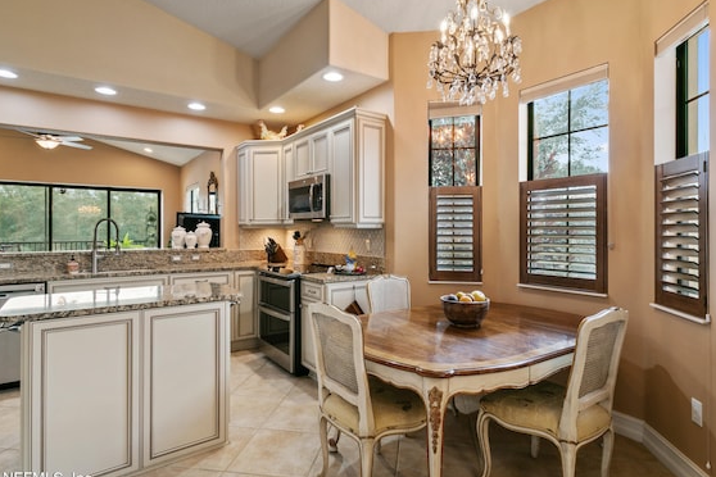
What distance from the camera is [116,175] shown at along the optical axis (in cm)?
638

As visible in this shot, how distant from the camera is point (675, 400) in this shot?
223cm

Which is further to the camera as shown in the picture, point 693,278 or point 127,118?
point 127,118

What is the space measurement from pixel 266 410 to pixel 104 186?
17.0ft

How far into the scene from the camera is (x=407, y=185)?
358cm

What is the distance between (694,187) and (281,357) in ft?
11.4

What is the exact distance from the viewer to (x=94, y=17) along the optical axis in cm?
351

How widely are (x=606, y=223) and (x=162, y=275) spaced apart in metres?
4.03

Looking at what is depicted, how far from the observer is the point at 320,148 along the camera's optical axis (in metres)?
4.01

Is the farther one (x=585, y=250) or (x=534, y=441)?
(x=585, y=250)

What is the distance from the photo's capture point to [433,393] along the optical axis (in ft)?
5.40

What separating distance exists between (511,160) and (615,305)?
1348mm

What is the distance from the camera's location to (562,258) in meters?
2.91

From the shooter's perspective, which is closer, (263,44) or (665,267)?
(665,267)

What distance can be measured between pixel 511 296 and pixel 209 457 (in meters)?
2.52

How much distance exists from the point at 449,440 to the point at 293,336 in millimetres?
1671

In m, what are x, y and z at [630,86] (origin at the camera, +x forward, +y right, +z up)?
(2.50, 1.82, 1.02)

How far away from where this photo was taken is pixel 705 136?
2.11 metres

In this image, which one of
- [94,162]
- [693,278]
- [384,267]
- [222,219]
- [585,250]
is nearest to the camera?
[693,278]

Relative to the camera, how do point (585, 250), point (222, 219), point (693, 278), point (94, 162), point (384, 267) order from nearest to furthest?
point (693, 278), point (585, 250), point (384, 267), point (222, 219), point (94, 162)

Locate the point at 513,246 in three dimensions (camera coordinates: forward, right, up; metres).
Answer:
(3.21, 1.32, -0.07)

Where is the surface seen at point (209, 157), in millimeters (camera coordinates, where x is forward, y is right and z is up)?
(5385, -2092, 1156)

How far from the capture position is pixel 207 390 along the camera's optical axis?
2.35m
